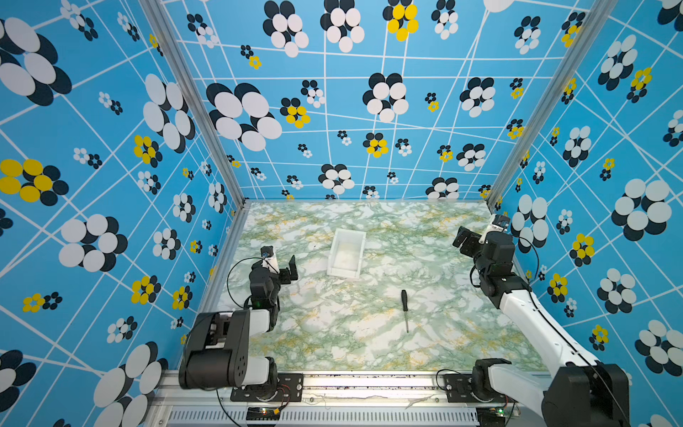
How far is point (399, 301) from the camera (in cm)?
91.6
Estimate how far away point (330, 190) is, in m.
1.219
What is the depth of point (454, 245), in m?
0.789
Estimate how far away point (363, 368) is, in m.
0.788
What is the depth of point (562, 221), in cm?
85.1
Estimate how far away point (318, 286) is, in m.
0.957
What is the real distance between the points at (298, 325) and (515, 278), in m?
0.648
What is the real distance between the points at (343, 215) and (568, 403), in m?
0.911
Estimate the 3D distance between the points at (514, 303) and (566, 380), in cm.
16.2
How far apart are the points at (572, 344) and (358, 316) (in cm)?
57.3
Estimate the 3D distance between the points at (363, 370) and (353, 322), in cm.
14.7
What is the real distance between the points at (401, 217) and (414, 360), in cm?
57.7
